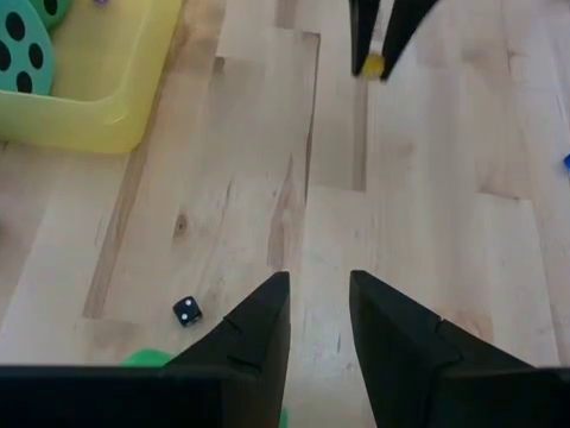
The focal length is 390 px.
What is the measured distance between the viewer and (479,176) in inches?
11.58

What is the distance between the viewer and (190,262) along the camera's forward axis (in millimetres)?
248

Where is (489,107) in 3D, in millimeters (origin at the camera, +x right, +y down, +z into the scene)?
(173, -90, 323)

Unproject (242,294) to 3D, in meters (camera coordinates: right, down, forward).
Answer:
(-0.027, 0.051, 0.242)

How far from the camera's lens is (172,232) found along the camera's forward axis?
254mm

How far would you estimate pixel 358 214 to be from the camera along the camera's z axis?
10.70 inches

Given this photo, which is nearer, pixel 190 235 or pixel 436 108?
pixel 190 235

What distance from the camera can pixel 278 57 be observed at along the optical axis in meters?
0.325

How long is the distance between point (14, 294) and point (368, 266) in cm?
22.1

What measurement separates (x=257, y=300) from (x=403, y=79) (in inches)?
11.71

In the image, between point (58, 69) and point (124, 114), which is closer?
point (124, 114)

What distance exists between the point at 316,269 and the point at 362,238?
0.040 meters

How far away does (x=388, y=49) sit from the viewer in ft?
0.798

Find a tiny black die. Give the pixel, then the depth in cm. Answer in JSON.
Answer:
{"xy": [188, 312], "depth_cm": 22.7}

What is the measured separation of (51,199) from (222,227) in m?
0.116

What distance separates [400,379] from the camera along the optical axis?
7.2cm

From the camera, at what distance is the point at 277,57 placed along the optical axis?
1.066 feet
